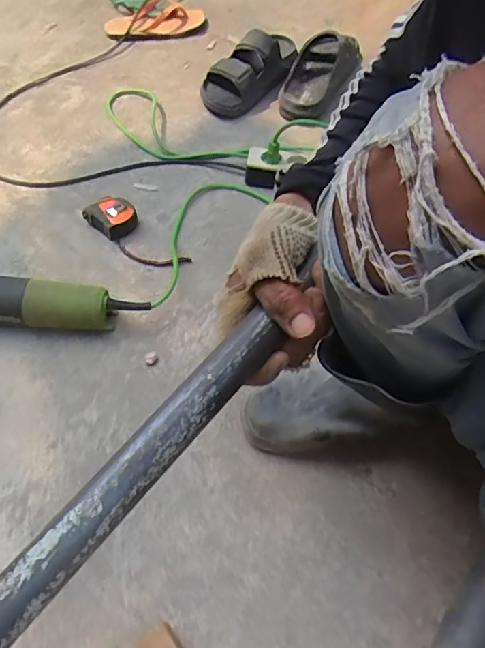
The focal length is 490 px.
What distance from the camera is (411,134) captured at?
204mm

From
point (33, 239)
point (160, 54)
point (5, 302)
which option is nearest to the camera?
point (5, 302)

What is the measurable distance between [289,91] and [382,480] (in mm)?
782

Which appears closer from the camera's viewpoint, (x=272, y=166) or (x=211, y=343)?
(x=211, y=343)

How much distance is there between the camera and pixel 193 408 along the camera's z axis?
0.992 feet

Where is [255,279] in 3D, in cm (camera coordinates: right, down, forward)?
(0.8, -3.0, 32.6)

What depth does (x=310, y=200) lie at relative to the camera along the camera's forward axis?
1.306 feet

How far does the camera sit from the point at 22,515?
21.28 inches

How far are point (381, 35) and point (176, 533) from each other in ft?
3.803

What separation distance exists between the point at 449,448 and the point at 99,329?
47.3 centimetres

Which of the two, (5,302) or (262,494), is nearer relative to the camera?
(262,494)

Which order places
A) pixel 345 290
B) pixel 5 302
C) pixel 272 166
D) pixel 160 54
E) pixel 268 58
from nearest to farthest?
pixel 345 290 < pixel 5 302 < pixel 272 166 < pixel 268 58 < pixel 160 54

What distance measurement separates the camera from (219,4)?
1.185 m

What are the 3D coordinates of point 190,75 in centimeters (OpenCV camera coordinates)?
(-11.3, -54.0, 107.2)

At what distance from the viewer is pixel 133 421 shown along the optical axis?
0.610m

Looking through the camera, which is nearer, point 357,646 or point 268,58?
point 357,646

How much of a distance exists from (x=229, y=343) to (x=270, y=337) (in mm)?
27

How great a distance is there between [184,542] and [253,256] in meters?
0.364

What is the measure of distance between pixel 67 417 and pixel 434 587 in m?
0.464

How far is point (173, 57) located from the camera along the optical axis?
1.118 metres

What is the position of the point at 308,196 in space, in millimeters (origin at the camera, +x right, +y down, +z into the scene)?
(53, -103, 399)

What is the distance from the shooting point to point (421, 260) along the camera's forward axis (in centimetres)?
21.5

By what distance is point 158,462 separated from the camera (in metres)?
0.289
